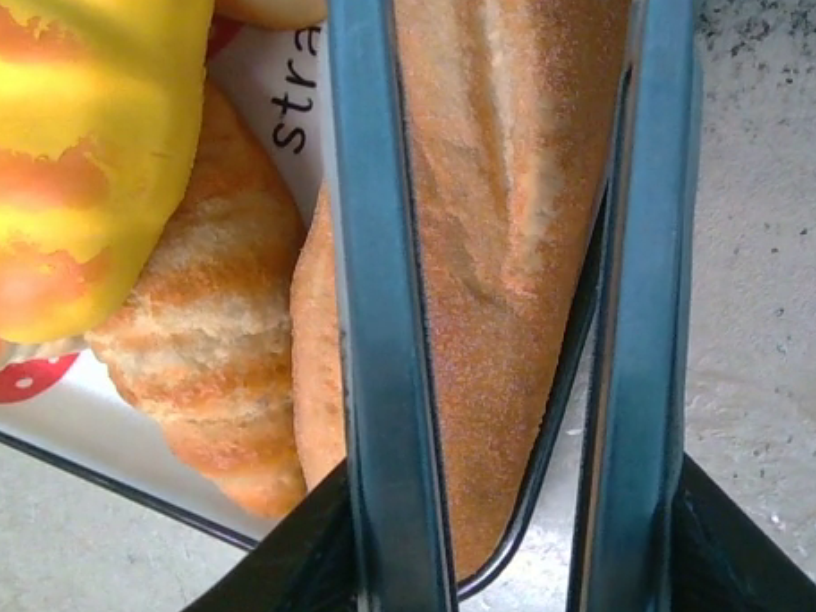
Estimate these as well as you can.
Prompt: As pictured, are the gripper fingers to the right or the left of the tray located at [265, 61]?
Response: right

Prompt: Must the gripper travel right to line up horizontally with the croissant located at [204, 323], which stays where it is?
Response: no

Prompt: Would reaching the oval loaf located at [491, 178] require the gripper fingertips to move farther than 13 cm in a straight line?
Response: no

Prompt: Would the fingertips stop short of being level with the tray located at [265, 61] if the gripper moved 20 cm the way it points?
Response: no

